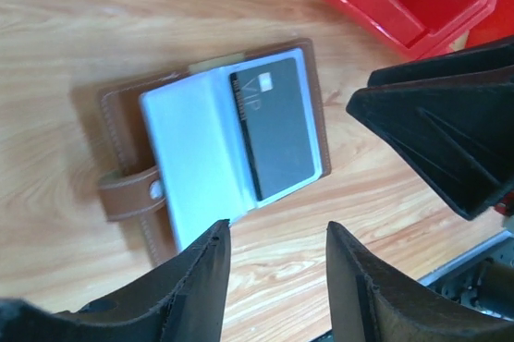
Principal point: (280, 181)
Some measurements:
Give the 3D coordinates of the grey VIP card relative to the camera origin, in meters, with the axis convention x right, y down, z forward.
-0.009, -0.062, 0.255
